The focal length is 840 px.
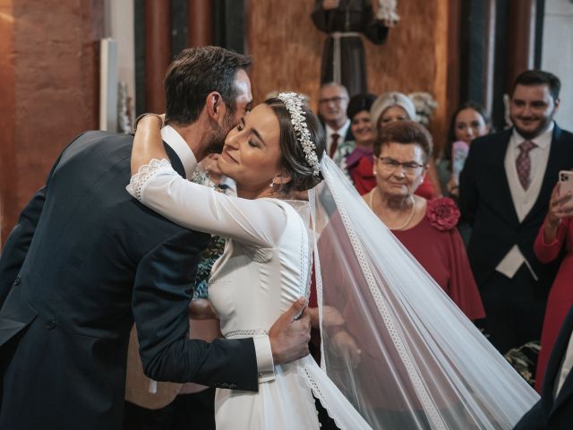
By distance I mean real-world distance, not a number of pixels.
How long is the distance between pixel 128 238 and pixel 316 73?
17.8ft

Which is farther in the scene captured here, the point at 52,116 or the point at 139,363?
the point at 52,116

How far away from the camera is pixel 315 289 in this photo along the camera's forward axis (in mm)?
2725

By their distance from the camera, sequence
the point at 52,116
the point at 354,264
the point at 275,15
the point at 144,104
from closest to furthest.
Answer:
1. the point at 354,264
2. the point at 52,116
3. the point at 144,104
4. the point at 275,15

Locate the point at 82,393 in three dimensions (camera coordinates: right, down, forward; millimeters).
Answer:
(-522, 458, 2145)

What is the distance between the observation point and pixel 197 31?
596 cm

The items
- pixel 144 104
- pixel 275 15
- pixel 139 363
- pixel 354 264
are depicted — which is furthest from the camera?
pixel 275 15

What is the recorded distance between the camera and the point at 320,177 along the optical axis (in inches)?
96.6

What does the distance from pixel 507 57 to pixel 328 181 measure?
4.61 m

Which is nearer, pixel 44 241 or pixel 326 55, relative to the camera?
pixel 44 241

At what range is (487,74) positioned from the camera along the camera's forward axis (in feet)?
21.5

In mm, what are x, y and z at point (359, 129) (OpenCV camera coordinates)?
(480, -562, 5496)

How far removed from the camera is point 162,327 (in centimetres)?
204

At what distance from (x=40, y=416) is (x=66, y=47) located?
3.02m

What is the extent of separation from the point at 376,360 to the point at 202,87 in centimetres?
94

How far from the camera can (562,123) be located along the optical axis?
21.9 ft

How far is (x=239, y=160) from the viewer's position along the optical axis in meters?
2.27

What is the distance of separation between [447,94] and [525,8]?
2.88 ft

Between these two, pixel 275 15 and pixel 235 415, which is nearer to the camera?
pixel 235 415

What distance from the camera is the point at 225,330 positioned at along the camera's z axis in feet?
7.59

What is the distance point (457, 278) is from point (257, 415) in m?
1.35

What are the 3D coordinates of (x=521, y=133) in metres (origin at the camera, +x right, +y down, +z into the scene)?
(1.22, -0.43, 4.36)

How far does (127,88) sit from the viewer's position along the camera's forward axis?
5.86 meters
